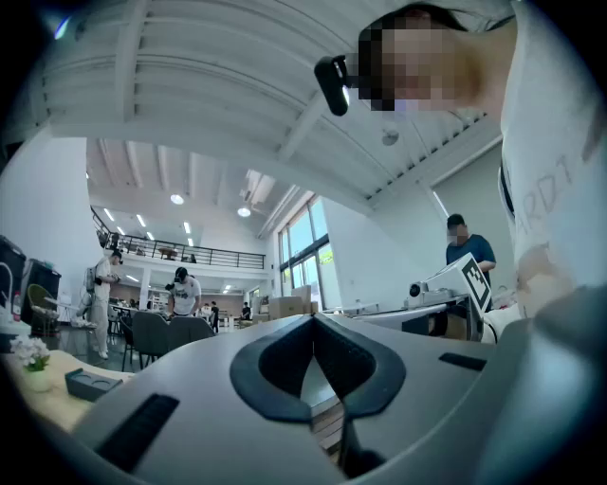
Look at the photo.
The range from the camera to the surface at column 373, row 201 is 274.5 cm.
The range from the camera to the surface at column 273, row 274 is 633.2 cm.
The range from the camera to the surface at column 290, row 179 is 181.1 cm.
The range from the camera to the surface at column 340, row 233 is 352.7 cm.
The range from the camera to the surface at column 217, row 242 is 580.7 cm.
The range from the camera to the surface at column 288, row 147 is 141.2 cm.
